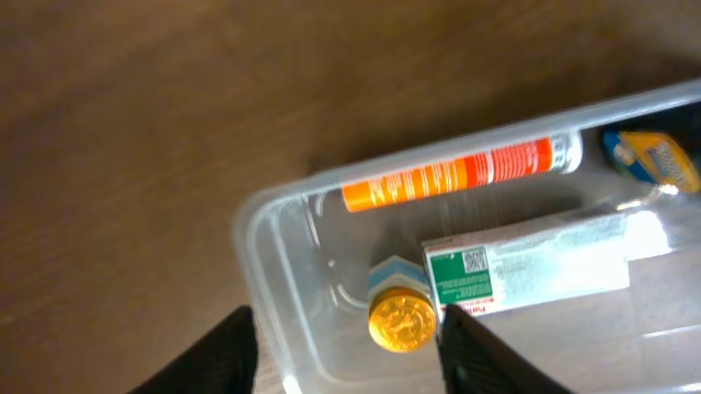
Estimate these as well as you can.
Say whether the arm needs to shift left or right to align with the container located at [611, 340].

Right

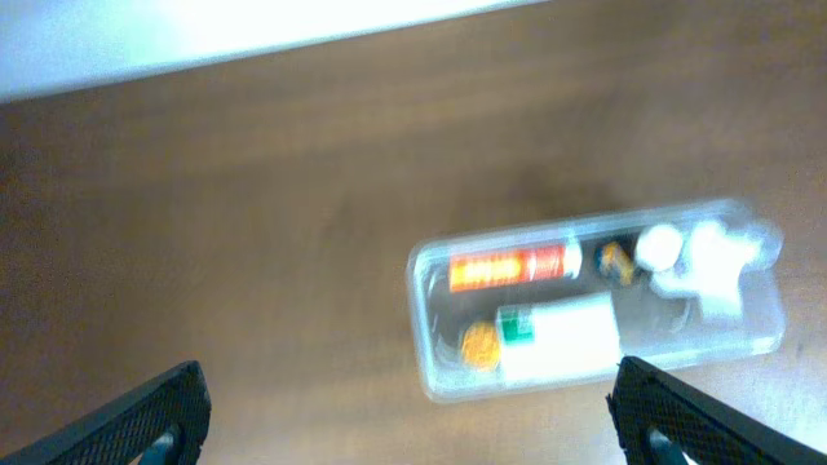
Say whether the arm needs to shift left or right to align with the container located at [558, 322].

Right

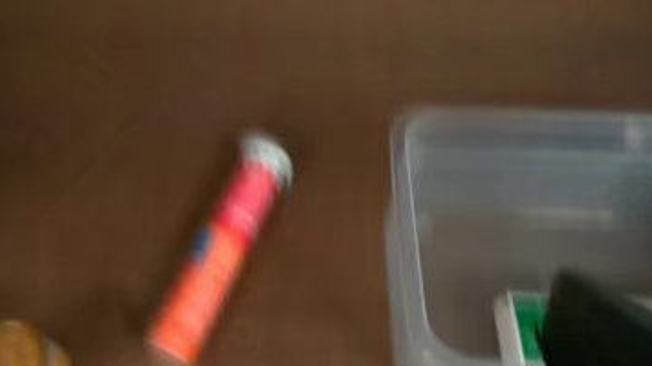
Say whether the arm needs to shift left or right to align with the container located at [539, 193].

Right

